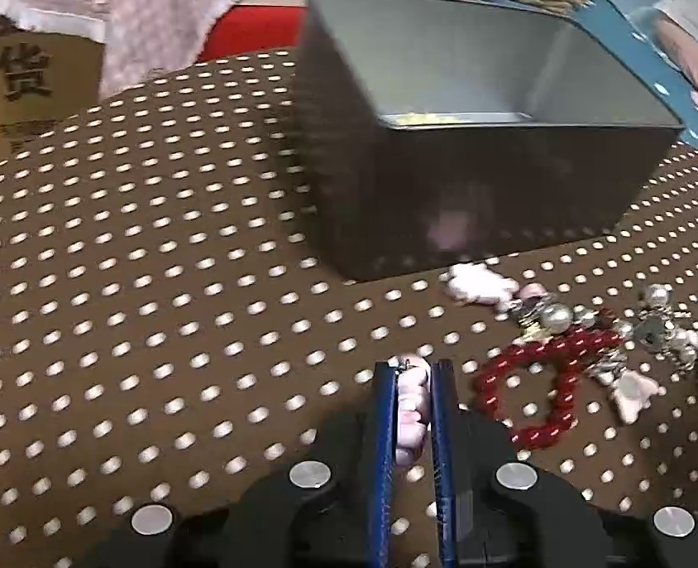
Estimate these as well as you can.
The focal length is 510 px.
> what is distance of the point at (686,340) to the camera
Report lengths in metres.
0.183
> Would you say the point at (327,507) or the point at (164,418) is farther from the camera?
point at (164,418)
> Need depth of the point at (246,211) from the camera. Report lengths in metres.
0.195
